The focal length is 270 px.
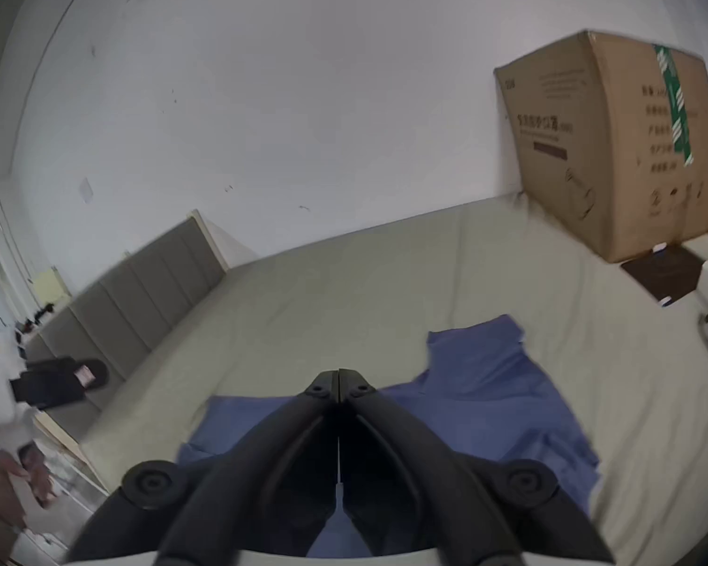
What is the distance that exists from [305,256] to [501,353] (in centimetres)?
86.0

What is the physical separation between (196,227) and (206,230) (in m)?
0.067

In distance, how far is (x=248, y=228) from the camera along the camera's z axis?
1.232 metres

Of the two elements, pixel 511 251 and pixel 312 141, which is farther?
pixel 312 141

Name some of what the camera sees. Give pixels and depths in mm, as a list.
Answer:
- shirt (484, 400): 337 mm

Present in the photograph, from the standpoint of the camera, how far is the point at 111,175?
3.817 feet

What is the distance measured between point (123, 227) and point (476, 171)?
7.113 ft

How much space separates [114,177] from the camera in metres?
1.170

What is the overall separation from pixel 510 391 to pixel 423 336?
0.653 feet

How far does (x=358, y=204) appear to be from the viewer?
1076mm

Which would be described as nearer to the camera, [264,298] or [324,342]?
[324,342]

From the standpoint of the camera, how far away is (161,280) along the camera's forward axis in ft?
3.099

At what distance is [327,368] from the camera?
1.664ft

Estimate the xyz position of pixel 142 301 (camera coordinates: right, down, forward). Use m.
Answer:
(-0.843, 0.088, 0.843)

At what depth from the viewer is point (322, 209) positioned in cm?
111.8

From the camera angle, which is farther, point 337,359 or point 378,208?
point 378,208

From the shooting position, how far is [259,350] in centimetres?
63.0

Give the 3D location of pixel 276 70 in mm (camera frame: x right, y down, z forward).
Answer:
(-297, -845, 799)
